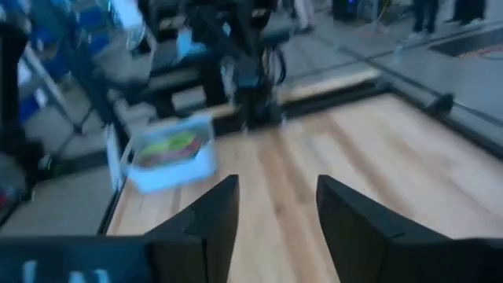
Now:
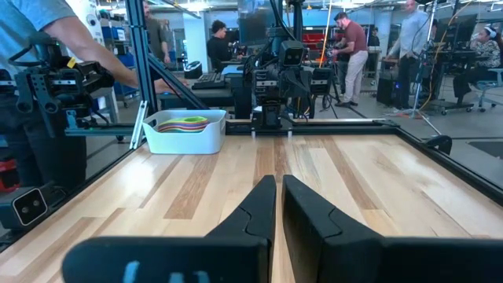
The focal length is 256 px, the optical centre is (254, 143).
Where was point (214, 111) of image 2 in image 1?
[199, 121]
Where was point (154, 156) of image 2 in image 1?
[148, 197]
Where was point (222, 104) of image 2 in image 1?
[189, 85]
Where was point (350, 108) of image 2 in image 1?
[311, 35]
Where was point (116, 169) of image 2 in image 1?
[114, 227]
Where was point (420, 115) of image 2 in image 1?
[381, 29]
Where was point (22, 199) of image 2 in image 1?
out of view
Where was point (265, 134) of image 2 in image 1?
[257, 126]
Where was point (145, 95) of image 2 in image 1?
[107, 120]
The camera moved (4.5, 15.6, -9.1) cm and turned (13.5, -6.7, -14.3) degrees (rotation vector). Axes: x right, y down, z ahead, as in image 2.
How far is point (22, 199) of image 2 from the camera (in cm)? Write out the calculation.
Match in image 1: out of view, so can't triangulate
Depth ≈ 35.9 cm
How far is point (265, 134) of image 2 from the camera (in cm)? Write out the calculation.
Match in image 1: (257, 126)
Lens distortion: small
Without the rotation = (257, 126) rotated by (-13.5, 6.7, 14.3) degrees = (284, 191)
Shift in y = 191 − 134 = 57 px
Pixels from centre = 191 − 143 = 48 px
Depth = (focal length × move down − pixels from centre × move ahead) ÷ shift = (256 × 15.6 − 48 × (-9.1)) ÷ 57 = (3993.6 − (-436.8)) ÷ 57 = 4430.4 ÷ 57 = 77.7 cm
